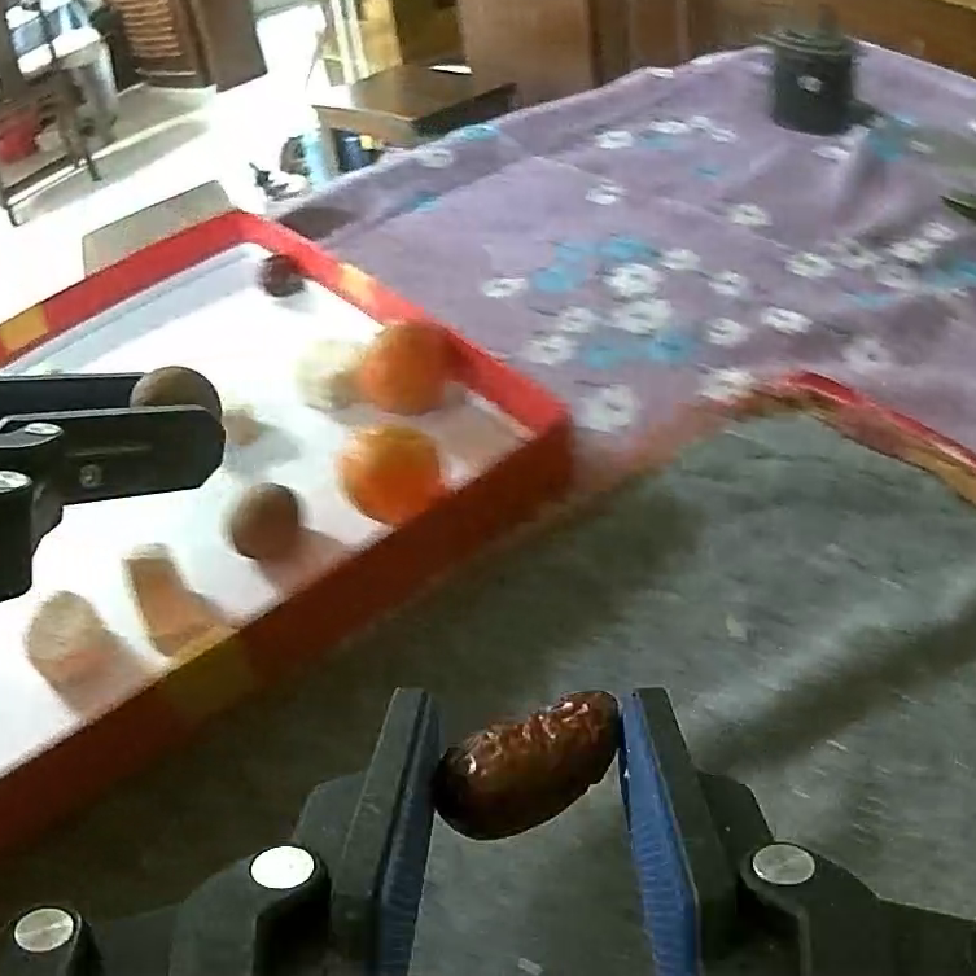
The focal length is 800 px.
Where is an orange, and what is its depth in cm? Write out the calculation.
Position in the image: (388, 465)
Edge pixels: (344, 489), (440, 457)
Span in pixels = √((440 − 344)² + (489 − 457)²) = 101 px
Actual span ≈ 3.1 cm
Distance from the camera = focal length × actual span ÷ span in pixels = 800 × 3.1 ÷ 101 = 24.6 cm
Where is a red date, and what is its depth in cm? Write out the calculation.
Position in the image: (510, 777)
Edge pixels: (512, 719), (550, 817)
Span in pixels = √((550 − 512)² + (817 − 719)²) = 105 px
Actual span ≈ 1.6 cm
Distance from the camera = focal length × actual span ÷ span in pixels = 800 × 1.6 ÷ 105 = 12.2 cm
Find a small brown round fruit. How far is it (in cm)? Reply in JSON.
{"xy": [265, 524], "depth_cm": 23.9}
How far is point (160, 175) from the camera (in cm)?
250.2
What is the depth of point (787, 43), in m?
0.433
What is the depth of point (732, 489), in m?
0.251
